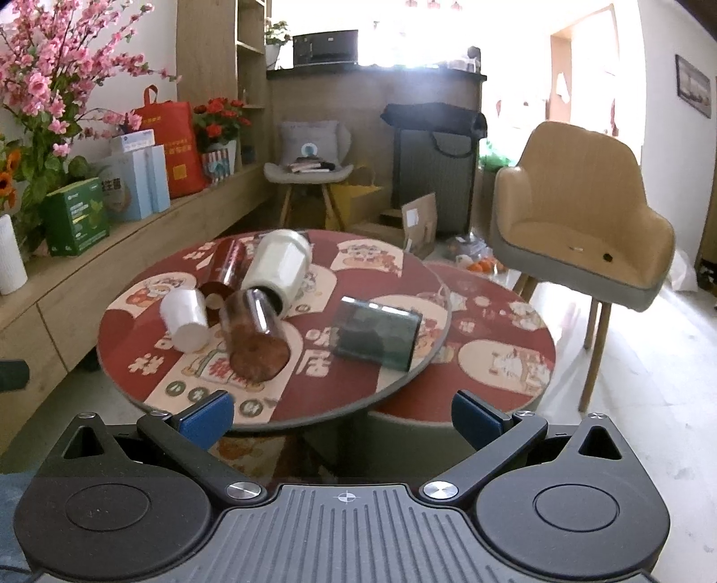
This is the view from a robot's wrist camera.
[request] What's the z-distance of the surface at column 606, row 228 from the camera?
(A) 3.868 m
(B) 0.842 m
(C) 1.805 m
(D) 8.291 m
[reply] B
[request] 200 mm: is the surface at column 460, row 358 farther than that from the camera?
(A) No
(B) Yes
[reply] B
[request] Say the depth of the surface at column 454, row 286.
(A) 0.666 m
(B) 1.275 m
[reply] A
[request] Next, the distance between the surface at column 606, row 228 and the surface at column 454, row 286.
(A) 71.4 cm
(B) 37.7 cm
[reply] A
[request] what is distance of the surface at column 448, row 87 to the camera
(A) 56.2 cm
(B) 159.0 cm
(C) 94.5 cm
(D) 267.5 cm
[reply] B
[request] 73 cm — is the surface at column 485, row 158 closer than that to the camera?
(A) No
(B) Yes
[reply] A
